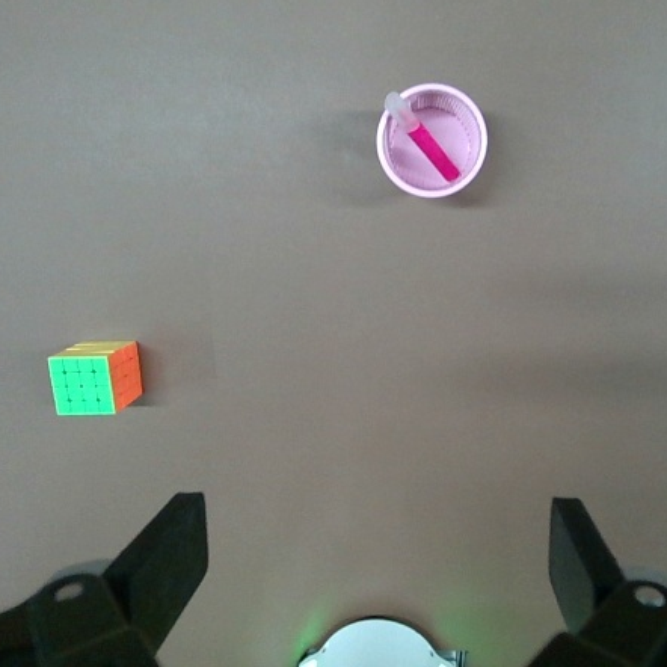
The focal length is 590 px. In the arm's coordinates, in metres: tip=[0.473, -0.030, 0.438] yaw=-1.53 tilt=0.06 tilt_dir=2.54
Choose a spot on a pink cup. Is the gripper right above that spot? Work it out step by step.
Pink cup: at (435, 100)
Going straight down, the gripper lands at: (420, 312)
Error right in the image ~ 0.019 m
Error up in the image ~ 0.195 m
Image right, in the arm's axes = (cos(yaw), sin(yaw)) = (cos(-1.53), sin(-1.53)) = (0.041, -0.999)
Image up, in the arm's axes = (-sin(yaw), cos(yaw)) = (0.999, 0.041)
Move = error right * image right + error up * image up = 0.019 * (0.041, -0.999) + 0.195 * (0.999, 0.041) = (0.196, -0.011) m
New position = tip + move = (0.473, -0.030) + (0.196, -0.011) = (0.669, -0.041) m
Length of the move = sqrt(0.196**2 + (-0.011)**2) = 0.196 m
Lined up (within 0.02 m)? 0.196 >= 0.02, so no
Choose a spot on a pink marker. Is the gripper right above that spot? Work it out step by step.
Pink marker: at (399, 107)
Going straight down, the gripper lands at: (420, 312)
Error right in the image ~ -0.010 m
Error up in the image ~ 0.180 m
Image right, in the arm's axes = (cos(yaw), sin(yaw)) = (cos(-1.53), sin(-1.53)) = (0.041, -0.999)
Image up, in the arm's axes = (-sin(yaw), cos(yaw)) = (0.999, 0.041)
Move = error right * image right + error up * image up = -0.010 * (0.041, -0.999) + 0.180 * (0.999, 0.041) = (0.179, 0.017) m
New position = tip + move = (0.473, -0.030) + (0.179, 0.017) = (0.652, -0.013) m
Length of the move = sqrt(0.179**2 + 0.017**2) = 0.180 m
Lined up (within 0.02 m)? 0.180 >= 0.02, so no
